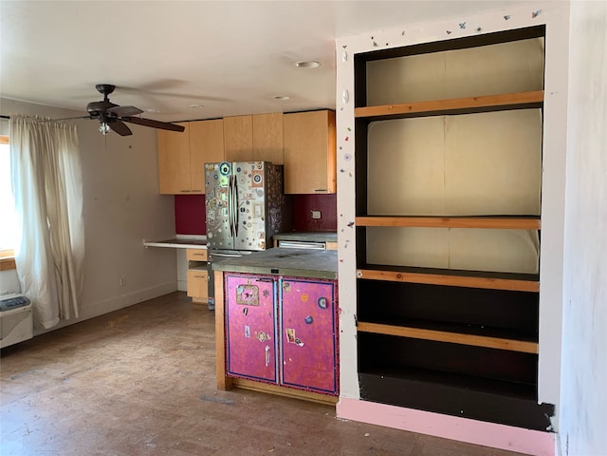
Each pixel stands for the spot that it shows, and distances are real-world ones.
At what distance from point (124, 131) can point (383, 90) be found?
2144 millimetres

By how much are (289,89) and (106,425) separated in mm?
2972

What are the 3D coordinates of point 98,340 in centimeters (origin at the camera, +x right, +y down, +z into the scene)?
(-198, 108, 437)

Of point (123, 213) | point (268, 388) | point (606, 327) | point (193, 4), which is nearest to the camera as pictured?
point (606, 327)

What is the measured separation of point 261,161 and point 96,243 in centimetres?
213

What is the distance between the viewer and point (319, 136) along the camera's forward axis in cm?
509

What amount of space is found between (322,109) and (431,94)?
2.48 meters

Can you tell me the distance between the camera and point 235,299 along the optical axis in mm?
3150

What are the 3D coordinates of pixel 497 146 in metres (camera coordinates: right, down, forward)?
(1.11, -0.47, 2.60)

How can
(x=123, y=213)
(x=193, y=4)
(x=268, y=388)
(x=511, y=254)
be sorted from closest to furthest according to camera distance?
(x=193, y=4)
(x=511, y=254)
(x=268, y=388)
(x=123, y=213)

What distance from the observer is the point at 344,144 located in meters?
2.70

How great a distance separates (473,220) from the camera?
2410 millimetres

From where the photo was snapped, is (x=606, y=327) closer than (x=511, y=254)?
Yes

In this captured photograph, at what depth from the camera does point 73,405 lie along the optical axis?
10.0ft

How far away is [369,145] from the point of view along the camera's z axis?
9.46 feet

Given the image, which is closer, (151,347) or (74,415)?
(74,415)

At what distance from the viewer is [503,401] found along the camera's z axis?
8.07 ft

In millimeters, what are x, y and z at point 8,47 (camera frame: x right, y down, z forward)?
(-1792, -1096, 2748)

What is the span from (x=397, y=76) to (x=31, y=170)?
3.48 metres

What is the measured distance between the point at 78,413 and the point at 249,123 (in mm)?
3592

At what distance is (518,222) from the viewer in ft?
7.66

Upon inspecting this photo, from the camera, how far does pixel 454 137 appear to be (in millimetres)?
2691

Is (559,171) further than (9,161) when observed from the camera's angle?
No
